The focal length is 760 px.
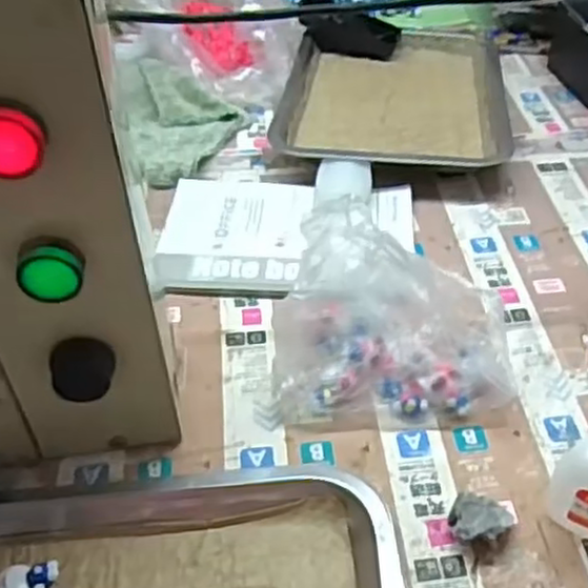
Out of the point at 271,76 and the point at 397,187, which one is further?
the point at 271,76

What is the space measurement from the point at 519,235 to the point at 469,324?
6.98 inches

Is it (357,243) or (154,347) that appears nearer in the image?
(154,347)

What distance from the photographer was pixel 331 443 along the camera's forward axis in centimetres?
45.9

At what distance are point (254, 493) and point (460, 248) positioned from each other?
0.911 feet

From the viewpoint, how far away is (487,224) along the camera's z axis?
2.030ft

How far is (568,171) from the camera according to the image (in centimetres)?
67.3

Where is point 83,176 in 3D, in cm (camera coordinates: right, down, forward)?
(-9.0, -5.0, 34.4)

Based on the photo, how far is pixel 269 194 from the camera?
64.7 centimetres

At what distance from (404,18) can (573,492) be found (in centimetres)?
67.0

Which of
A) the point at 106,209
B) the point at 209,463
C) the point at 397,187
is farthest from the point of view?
the point at 397,187

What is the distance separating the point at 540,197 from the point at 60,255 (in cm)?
43.4

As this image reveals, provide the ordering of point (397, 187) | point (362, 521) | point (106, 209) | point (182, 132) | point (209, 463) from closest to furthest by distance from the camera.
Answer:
point (106, 209) < point (362, 521) < point (209, 463) < point (397, 187) < point (182, 132)

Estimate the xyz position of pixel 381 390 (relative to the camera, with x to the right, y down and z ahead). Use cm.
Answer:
(5.5, 6.1, 47.7)

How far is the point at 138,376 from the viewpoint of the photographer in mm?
420

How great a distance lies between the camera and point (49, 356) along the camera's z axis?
1.334 ft

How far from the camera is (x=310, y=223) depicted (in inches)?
19.25

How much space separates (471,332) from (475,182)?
240 mm

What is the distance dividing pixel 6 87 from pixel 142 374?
165 mm

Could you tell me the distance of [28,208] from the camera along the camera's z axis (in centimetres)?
35.0

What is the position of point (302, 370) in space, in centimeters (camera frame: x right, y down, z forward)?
(0.6, 4.7, 46.7)

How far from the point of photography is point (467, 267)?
1.904 ft

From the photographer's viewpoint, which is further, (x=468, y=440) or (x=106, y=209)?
(x=468, y=440)
